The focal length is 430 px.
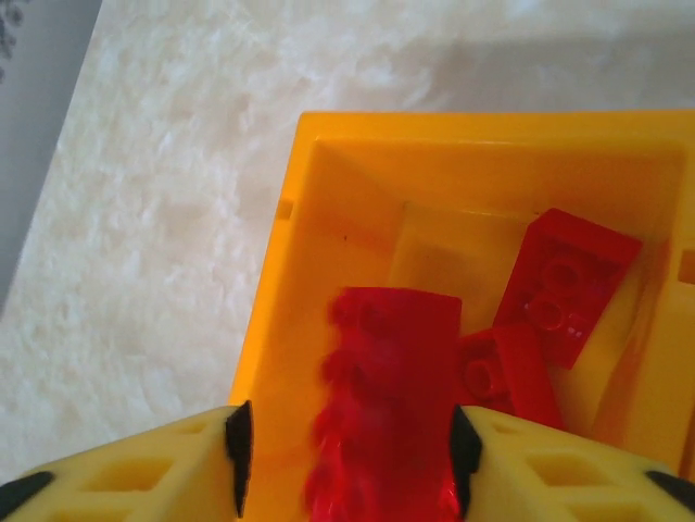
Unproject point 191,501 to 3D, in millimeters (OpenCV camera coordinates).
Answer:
(-23, 34, 62)

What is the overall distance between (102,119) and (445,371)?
381mm

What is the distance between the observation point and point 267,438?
15.5cm

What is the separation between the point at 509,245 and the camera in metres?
0.179

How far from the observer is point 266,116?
0.270m

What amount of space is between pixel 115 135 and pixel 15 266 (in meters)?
0.183

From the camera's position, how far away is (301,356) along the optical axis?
0.527 ft

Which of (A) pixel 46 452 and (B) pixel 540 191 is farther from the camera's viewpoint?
(A) pixel 46 452

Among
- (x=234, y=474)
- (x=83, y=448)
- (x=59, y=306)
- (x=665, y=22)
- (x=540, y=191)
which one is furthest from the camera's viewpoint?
(x=59, y=306)

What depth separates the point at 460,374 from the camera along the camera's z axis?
0.495 ft

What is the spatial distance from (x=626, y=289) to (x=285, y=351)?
0.414 feet

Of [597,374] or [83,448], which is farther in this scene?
[83,448]

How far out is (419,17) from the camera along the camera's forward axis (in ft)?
0.736

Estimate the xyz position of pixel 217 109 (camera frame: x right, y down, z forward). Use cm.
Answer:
(-9.1, -10.9, 29.7)

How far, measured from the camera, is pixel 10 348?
1.289 feet

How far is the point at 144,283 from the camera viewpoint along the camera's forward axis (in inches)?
12.04

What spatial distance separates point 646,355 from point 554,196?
6.8 centimetres

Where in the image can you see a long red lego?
[387,404]
